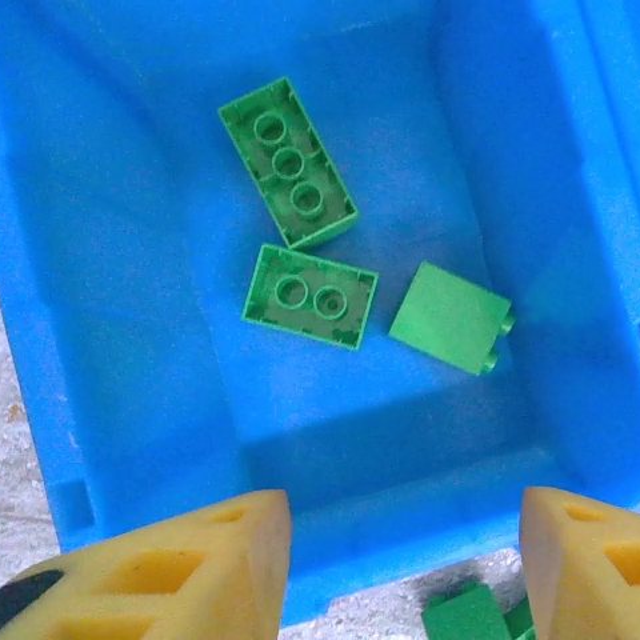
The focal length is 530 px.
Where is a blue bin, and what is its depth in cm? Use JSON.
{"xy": [518, 143], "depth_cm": 16.6}
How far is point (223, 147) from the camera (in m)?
0.23
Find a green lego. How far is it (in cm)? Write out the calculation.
Location: (450, 319)
Endpoints: (404, 297), (495, 339)
Span in pixels = sqrt((495 - 404)^2 + (339 - 297)^2) = 100 px
Physical span ≈ 3.8 cm
Depth = focal length * physical span / span in pixels = 530 * 3.8 / 100 = 20.1 cm
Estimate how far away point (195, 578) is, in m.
0.06
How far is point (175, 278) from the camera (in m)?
0.21
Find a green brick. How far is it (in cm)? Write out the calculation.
Location: (272, 132)
Endpoints: (256, 183), (323, 148)
Span in pixels = sqrt((323 - 256)^2 + (183 - 148)^2) = 76 px
Physical span ≈ 3.1 cm
Depth = focal length * physical span / span in pixels = 530 * 3.1 / 76 = 21.6 cm
